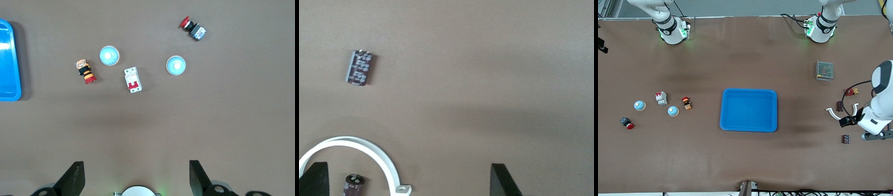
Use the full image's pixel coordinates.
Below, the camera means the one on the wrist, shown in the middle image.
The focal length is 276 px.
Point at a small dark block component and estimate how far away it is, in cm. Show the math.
Pixel: (360, 66)
Edges: (354, 85), (364, 50)
Span in the image = sqrt((364 - 354)^2 + (85 - 50)^2) = 36 px
True span ≈ 5.0 cm
Depth = focal length * true span / span in the image = 276 * 5.0 / 36 = 38.3 cm
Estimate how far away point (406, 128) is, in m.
0.415
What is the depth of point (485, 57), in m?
0.398
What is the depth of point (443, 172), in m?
0.417
